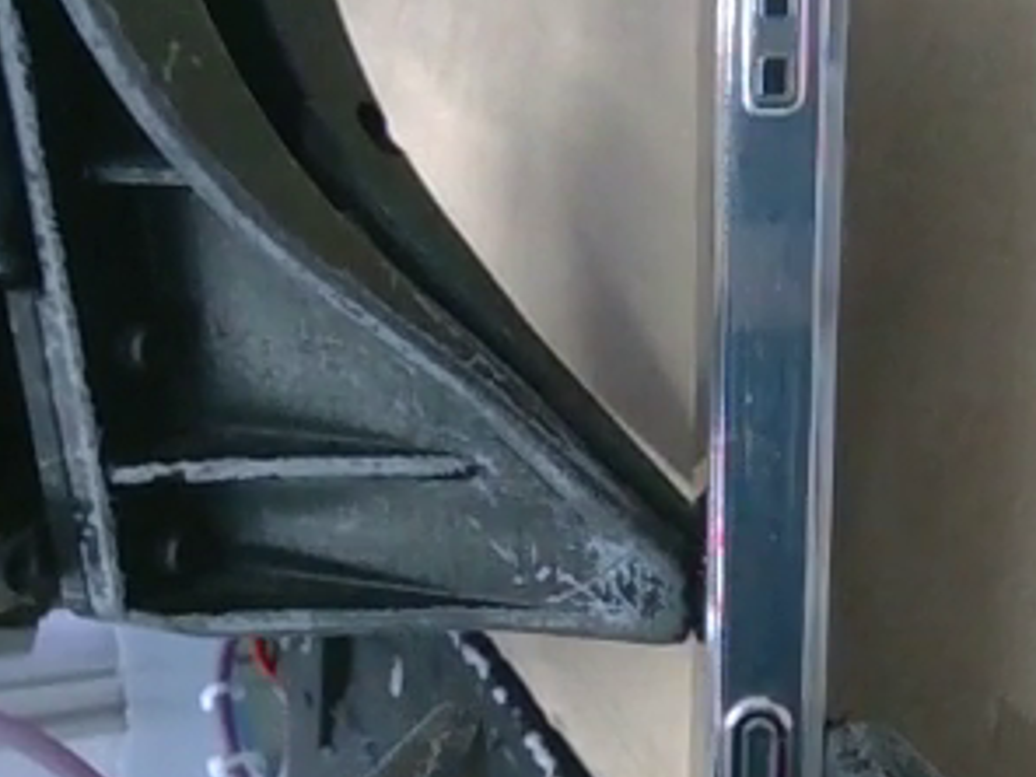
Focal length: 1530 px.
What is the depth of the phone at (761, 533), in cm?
14.1
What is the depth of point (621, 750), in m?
0.27
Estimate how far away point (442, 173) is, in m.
0.32
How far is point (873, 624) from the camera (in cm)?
19.9
